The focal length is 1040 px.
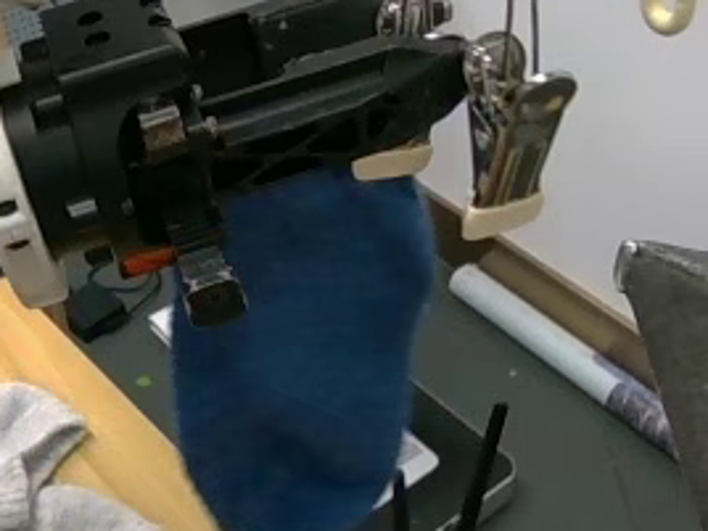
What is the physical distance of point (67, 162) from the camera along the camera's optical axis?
0.215 metres

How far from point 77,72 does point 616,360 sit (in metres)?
1.200

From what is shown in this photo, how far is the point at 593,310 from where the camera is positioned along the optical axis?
1352 mm

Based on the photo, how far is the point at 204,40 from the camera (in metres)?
0.254

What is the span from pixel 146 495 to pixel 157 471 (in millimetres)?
12

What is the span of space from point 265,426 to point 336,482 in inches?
1.56

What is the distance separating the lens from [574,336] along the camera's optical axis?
1382mm

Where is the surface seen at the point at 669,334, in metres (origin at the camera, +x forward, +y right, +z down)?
(0.106, 0.030, 0.006)

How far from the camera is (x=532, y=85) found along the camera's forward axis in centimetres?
23.8

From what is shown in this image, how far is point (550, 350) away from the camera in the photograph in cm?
135.6

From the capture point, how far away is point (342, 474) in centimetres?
33.9

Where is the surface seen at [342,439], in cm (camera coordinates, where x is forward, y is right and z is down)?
(32.7, -0.5, 5.3)

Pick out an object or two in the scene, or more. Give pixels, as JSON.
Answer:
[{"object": "blue sock", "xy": [297, 350]}]

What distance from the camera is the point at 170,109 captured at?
215 millimetres
